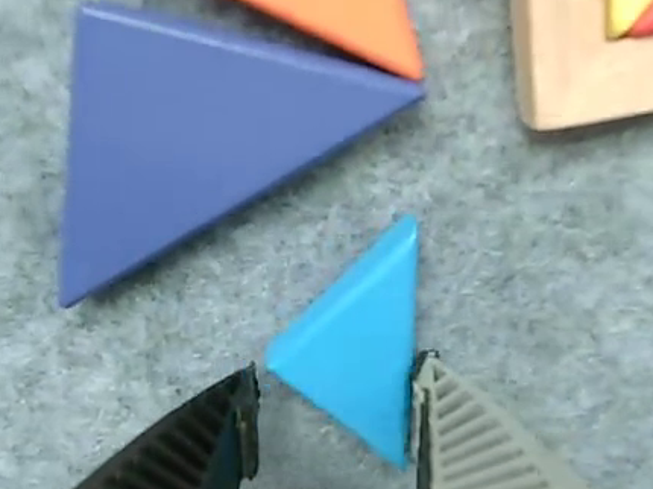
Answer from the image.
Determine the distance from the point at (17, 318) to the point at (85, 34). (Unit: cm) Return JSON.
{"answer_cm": 5.4}

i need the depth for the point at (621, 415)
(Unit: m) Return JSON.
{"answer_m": 0.129}

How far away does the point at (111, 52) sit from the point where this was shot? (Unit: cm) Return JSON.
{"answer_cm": 9.1}

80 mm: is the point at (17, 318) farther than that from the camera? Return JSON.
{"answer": true}

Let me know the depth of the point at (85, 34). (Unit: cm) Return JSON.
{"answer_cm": 9.0}

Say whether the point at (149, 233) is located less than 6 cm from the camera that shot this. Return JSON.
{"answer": false}

